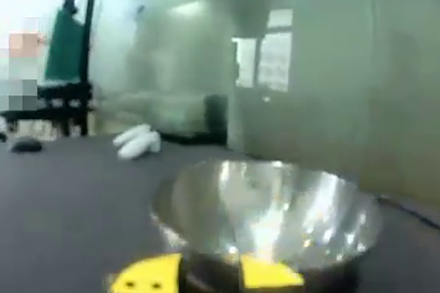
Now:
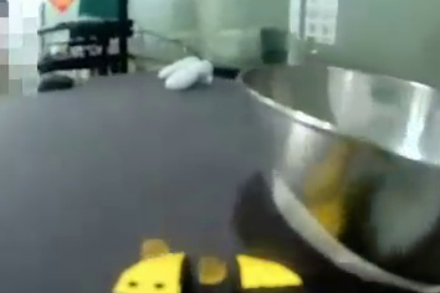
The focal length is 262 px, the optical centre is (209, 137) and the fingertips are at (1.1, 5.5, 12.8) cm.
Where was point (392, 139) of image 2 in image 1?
[264, 217]
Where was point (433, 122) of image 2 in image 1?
[295, 203]
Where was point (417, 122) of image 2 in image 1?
[283, 204]
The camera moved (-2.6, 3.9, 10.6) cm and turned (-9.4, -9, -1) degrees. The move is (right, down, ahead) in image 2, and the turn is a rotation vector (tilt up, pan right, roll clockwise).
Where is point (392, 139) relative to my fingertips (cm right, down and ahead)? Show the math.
Match in image 1: (264, 217)
Lens distortion: too large to triangulate
Depth ≈ 16.1 cm
Right of the camera ≈ 13.6 cm
Down from the camera ≈ 0.2 cm
From the fingertips = (right, down, depth) − fingertips = (13.6, 0.2, 16.1) − (1.1, 5.5, 12.8) = (12.5, -5.3, 3.3) cm
Would closing now pinch that exact spot? no
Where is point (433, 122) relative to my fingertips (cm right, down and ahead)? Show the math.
Match in image 1: (295, 203)
Lens distortion: too large to triangulate
Depth ≈ 14.6 cm
Right of the camera ≈ 17.1 cm
Down from the camera ≈ -1.2 cm
From the fingertips = (right, down, depth) − fingertips = (17.1, -1.2, 14.6) − (1.1, 5.5, 12.8) = (16.0, -6.7, 1.8) cm
Would closing now pinch that exact spot? no
